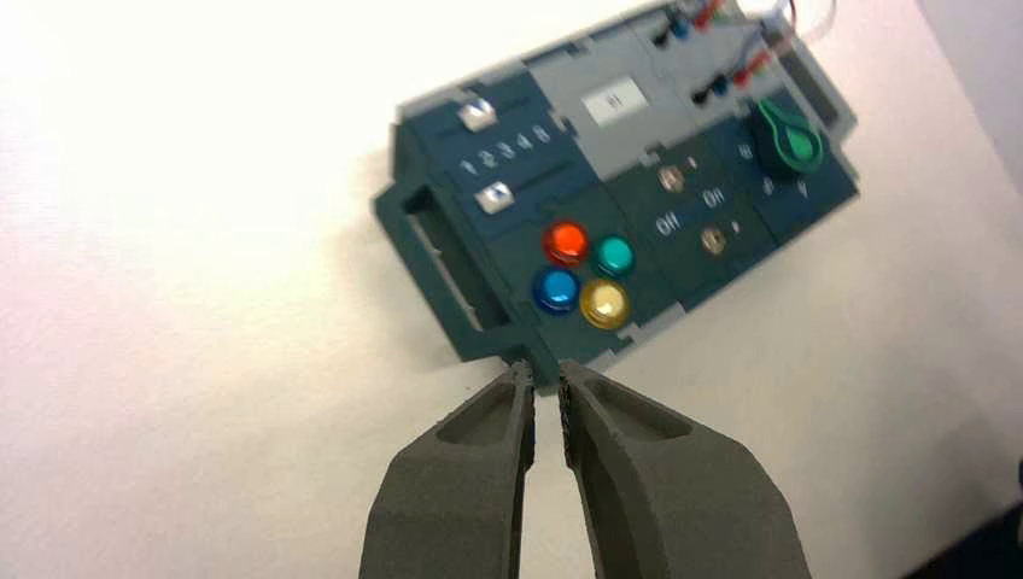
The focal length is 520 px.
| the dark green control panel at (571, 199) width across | 214 millimetres |
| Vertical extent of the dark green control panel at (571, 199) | 106 millimetres |
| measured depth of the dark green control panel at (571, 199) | 358 millimetres |
